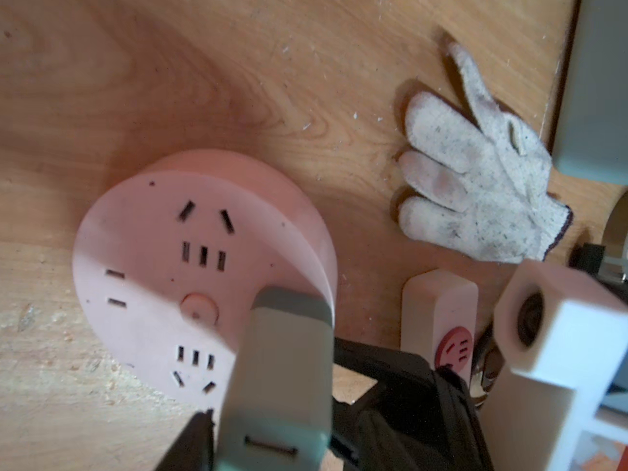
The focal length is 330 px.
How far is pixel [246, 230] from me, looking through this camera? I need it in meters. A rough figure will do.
0.10 meters or so.
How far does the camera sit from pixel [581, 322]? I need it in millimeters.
102 millimeters or so.
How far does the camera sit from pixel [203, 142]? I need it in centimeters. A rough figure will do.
Depth: 15 centimeters.
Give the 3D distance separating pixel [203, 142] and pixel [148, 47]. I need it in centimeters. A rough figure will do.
Around 4 centimeters.
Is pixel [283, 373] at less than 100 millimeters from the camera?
yes
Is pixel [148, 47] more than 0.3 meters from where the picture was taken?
no
